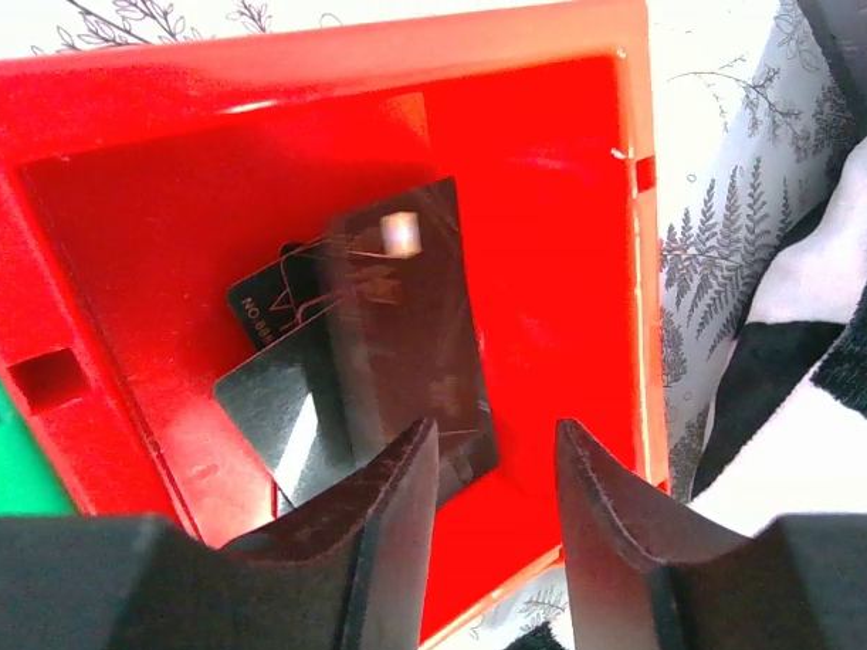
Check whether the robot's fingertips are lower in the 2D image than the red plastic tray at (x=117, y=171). Yes.
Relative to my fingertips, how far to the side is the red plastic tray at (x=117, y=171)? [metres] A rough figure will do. Centering the tool tip on the red plastic tray at (x=117, y=171) calls for a sideways translation of 0.08 metres to the left.
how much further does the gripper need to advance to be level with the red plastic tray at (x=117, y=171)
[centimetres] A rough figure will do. The approach-axis offset between the TCP and the red plastic tray at (x=117, y=171) is 3 centimetres.
